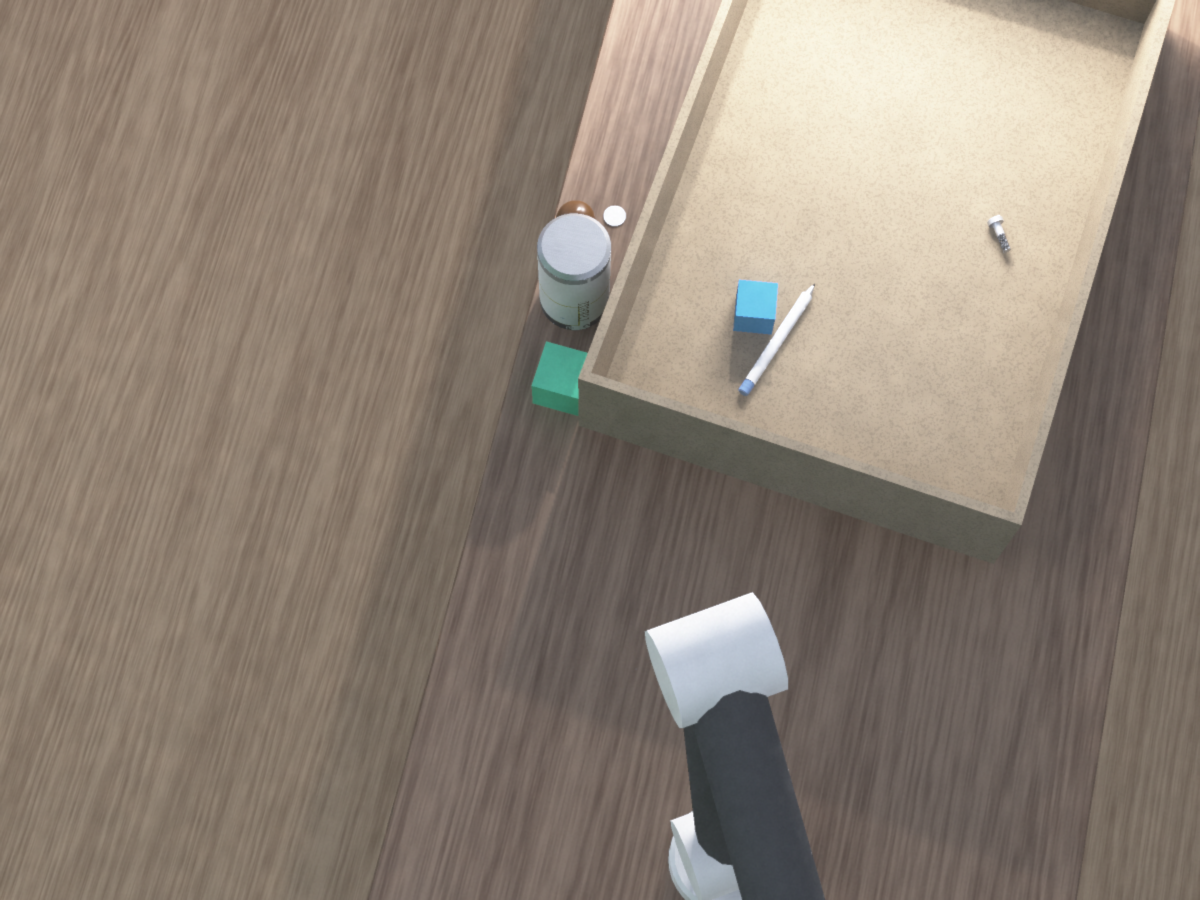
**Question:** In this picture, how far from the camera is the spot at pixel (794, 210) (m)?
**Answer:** 1.90 m

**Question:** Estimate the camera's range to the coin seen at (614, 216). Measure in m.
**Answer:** 1.90 m

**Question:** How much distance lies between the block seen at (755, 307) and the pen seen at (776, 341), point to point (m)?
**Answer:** 0.04 m

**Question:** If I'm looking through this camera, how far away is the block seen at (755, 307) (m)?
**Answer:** 1.83 m

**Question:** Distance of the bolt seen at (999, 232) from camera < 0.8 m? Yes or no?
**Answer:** no

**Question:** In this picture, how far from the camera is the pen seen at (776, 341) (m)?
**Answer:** 1.84 m

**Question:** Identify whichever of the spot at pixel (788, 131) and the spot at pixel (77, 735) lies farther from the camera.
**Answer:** the spot at pixel (77, 735)

